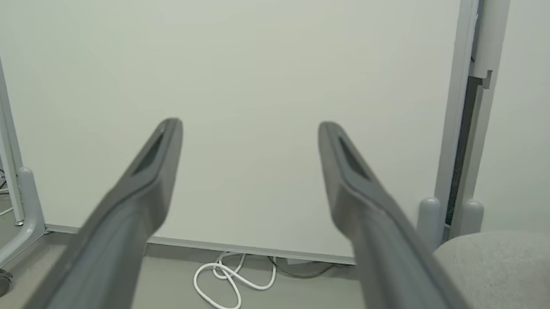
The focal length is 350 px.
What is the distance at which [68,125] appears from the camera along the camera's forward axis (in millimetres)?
785

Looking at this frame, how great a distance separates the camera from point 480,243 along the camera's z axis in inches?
17.67

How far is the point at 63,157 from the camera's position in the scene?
82.5cm

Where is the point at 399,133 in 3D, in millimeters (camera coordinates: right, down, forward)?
(239, -41, 693)

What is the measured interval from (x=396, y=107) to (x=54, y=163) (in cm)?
80.6

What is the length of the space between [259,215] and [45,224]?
1.960 ft

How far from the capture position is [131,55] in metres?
0.69

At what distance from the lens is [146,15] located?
0.66 metres

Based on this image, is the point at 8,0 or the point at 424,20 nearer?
the point at 424,20

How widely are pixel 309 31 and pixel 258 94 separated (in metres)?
0.16

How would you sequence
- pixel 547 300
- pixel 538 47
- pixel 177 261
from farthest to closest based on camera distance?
pixel 177 261 → pixel 538 47 → pixel 547 300

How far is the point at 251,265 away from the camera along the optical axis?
0.91 m

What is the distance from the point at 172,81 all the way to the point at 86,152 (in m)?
0.30

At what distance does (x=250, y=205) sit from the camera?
80.5 cm

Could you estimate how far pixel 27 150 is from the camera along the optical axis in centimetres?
83.2

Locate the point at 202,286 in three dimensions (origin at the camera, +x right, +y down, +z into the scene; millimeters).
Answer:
(-172, 309, 845)

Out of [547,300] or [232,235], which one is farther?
[232,235]

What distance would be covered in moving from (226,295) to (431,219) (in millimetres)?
475

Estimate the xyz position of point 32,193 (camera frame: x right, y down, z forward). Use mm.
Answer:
(-633, 105, 875)

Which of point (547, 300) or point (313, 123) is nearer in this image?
point (547, 300)

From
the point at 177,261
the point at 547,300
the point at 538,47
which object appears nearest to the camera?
the point at 547,300

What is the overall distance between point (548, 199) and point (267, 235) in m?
0.58

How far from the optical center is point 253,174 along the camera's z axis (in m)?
0.77
